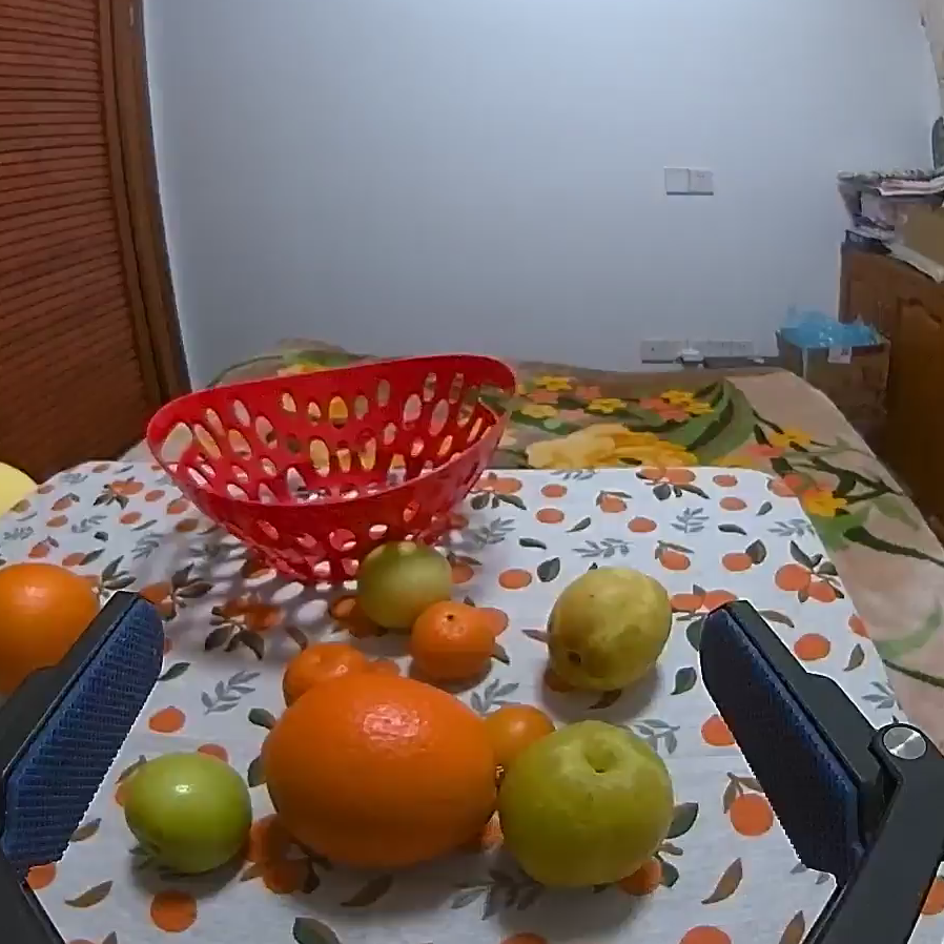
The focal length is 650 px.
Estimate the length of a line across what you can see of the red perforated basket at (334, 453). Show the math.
Actual size ≈ 17.7 cm
Opposite edges: (188, 497), (495, 450)
Apparent size = √((495 - 188)² + (497 - 450)²) = 311 px
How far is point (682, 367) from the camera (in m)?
2.237
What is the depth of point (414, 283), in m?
2.318
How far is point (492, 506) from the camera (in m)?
0.479
